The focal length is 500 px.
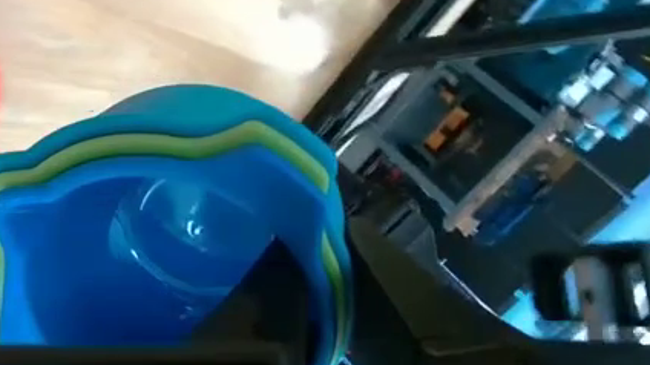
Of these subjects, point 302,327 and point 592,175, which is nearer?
point 302,327

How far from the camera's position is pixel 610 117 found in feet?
6.83

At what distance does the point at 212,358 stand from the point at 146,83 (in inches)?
10.73

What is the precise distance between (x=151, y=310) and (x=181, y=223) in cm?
2.3

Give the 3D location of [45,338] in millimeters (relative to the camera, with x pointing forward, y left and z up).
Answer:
(101, 60, -33)

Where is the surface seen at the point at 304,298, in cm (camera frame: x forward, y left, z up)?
(7.4, 0.3, -1.7)

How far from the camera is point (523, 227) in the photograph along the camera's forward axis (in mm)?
2725

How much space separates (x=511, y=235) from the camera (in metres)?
2.74

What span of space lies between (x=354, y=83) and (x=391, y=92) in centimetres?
14.4

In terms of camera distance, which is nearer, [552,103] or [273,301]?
[273,301]

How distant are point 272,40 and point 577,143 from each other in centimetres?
260.9

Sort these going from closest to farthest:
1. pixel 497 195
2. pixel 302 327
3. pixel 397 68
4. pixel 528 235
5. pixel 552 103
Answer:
1. pixel 302 327
2. pixel 397 68
3. pixel 552 103
4. pixel 497 195
5. pixel 528 235

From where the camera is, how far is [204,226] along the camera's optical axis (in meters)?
0.13

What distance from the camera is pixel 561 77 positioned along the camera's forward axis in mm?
2152

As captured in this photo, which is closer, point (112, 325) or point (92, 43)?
point (112, 325)

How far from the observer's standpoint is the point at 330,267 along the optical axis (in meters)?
0.09

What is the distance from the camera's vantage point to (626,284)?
0.696 ft

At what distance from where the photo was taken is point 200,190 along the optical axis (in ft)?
0.40

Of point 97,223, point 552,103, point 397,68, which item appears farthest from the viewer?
point 552,103

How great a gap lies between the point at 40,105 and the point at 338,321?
0.700 ft

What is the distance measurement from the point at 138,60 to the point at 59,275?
183 millimetres

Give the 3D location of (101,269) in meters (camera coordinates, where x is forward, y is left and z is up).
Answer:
(0.116, 0.054, -0.021)

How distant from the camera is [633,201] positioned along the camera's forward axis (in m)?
3.16
